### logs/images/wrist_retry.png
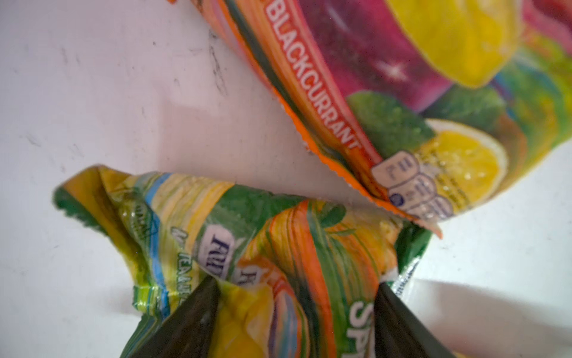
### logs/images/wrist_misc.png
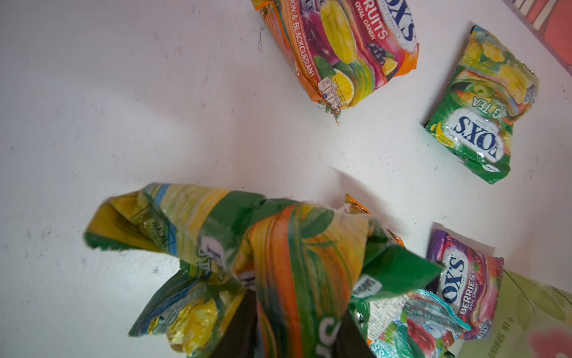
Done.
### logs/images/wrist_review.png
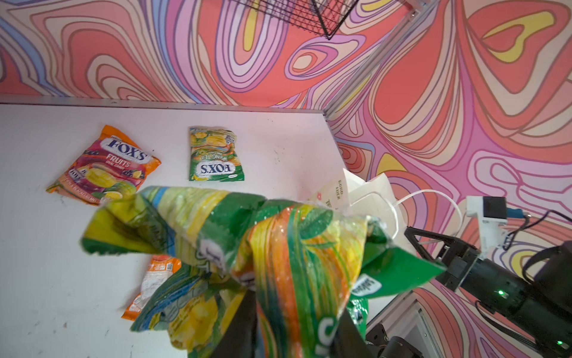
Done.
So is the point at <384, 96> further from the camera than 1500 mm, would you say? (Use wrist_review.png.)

no

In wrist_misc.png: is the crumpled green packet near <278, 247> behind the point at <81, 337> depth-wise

no

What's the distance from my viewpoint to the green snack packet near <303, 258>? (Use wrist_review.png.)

67 mm

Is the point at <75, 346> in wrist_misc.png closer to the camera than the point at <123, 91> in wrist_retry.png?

no

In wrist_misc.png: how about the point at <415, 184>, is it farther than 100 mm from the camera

yes

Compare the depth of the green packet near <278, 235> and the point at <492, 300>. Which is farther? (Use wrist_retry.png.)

the point at <492, 300>

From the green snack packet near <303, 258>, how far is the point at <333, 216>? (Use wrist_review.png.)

21 mm

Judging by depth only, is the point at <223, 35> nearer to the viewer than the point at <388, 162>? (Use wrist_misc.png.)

yes

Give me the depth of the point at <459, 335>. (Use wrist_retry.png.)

121 mm

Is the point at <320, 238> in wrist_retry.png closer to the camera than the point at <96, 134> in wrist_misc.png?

yes

